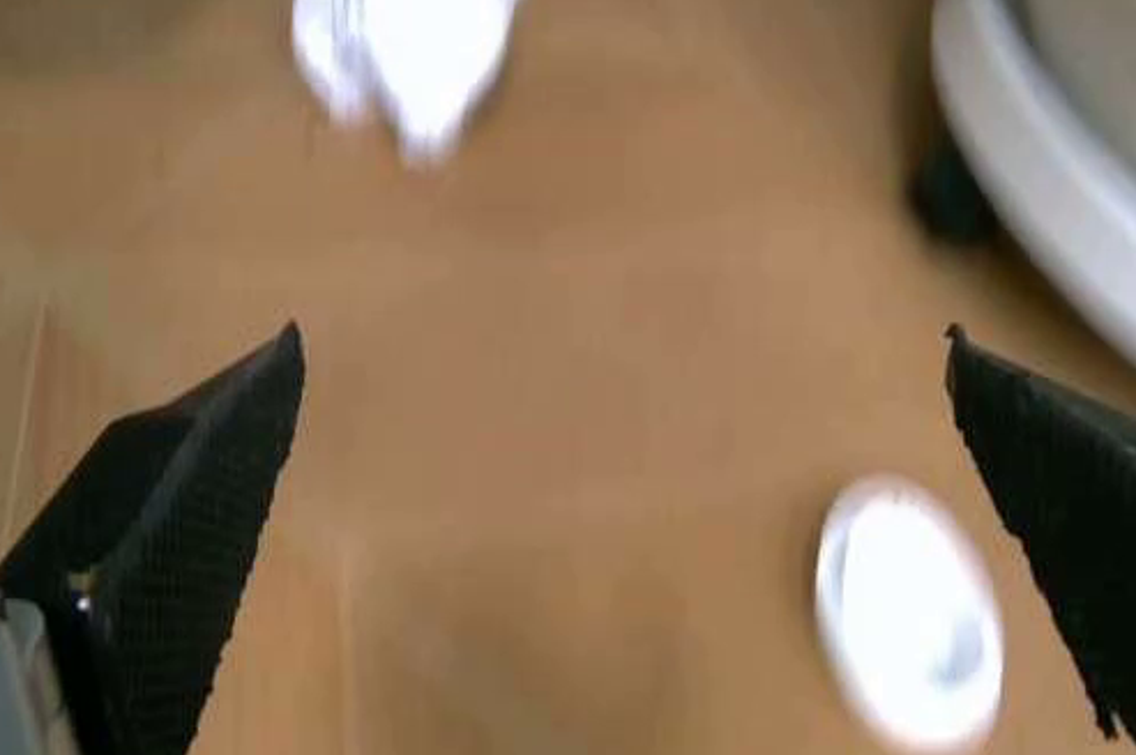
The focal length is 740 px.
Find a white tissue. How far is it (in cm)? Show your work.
Position in the image: (404, 17)
Edges: (293, 29), (508, 29)
Apparent size = 508 - 293 = 215 px
Physical size ≈ 13.5 cm
Depth = focal length · physical size / apparent size = 740 · 13.5 / 215 = 46.5 cm
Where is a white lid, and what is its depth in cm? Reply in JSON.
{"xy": [906, 604], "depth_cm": 35.8}
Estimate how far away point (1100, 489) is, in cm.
8.9
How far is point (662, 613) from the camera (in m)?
0.349
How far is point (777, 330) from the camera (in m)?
0.436
